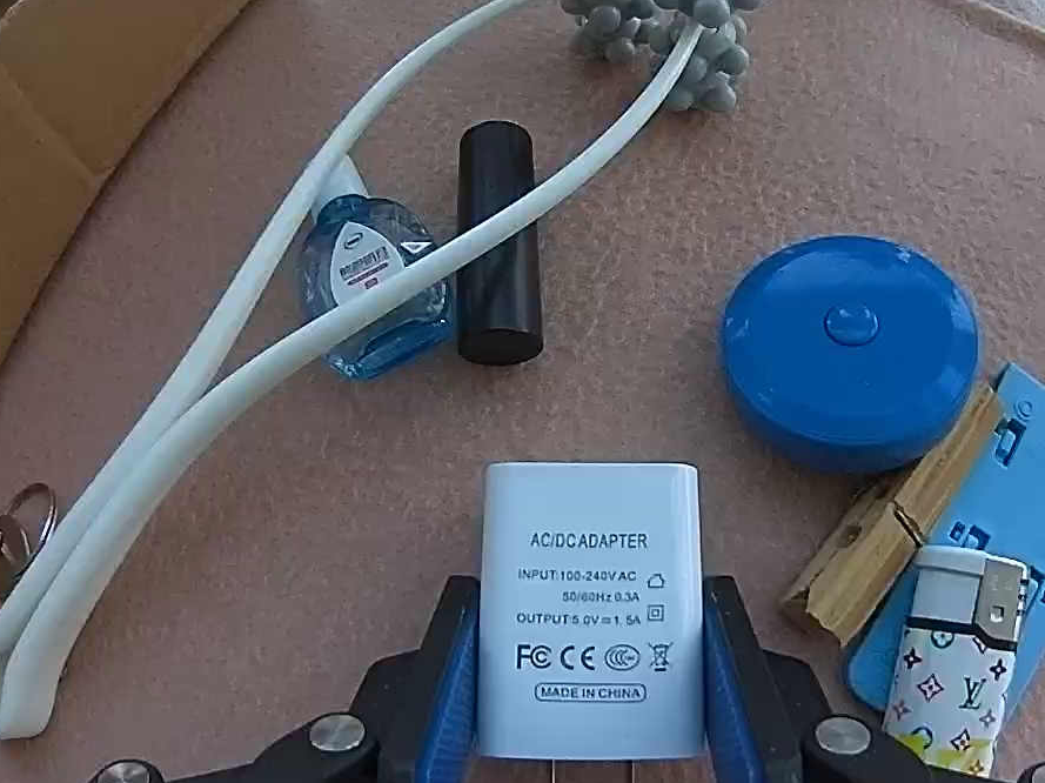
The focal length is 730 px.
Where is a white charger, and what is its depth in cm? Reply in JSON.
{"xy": [594, 550], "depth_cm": 10.7}
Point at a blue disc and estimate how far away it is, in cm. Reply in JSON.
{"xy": [849, 339], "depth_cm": 12.5}
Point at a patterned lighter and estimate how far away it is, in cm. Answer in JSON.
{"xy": [952, 673], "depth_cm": 10.8}
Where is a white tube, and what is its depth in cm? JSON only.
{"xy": [12, 662], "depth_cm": 10.7}
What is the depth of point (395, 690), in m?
0.085
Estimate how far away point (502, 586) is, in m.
0.105
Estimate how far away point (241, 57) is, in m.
0.178
